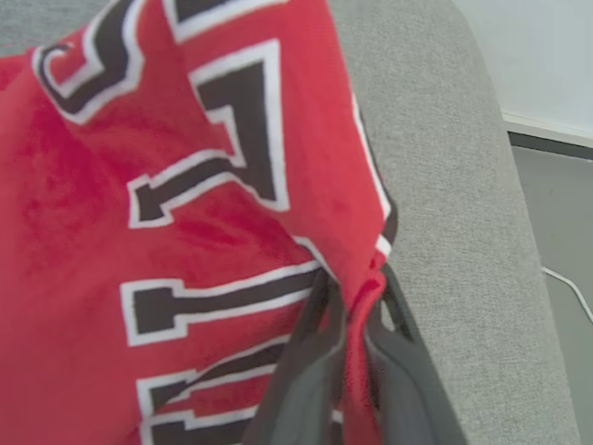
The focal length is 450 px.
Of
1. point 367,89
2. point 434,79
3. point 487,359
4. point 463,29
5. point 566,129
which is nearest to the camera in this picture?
point 487,359

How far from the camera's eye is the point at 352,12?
0.295 m

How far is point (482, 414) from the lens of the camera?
195 mm

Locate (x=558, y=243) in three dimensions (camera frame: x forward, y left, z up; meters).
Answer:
(0.679, -0.435, -0.032)

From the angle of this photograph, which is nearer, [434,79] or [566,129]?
[434,79]

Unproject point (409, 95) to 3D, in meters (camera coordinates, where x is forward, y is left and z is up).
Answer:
(0.276, -0.070, 0.080)

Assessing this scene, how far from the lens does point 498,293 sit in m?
0.230

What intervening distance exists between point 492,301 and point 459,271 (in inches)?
1.03

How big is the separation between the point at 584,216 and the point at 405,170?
66.1 centimetres

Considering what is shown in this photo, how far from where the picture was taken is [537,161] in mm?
752

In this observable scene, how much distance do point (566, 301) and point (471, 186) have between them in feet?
1.667

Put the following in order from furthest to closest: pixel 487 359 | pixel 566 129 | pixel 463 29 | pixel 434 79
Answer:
pixel 566 129
pixel 463 29
pixel 434 79
pixel 487 359

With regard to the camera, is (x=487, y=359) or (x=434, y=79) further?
(x=434, y=79)

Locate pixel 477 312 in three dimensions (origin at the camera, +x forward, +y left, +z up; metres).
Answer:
(0.220, -0.095, -0.047)

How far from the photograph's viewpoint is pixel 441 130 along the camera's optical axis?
0.272m

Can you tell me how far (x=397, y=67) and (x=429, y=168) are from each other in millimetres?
77

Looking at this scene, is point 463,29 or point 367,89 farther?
point 463,29

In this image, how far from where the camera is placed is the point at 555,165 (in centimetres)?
76.2

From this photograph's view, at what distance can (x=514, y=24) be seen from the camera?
1.728ft

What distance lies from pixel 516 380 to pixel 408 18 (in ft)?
0.832

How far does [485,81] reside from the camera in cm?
32.4

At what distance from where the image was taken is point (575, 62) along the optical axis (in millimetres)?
574

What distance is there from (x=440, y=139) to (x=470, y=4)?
0.329m
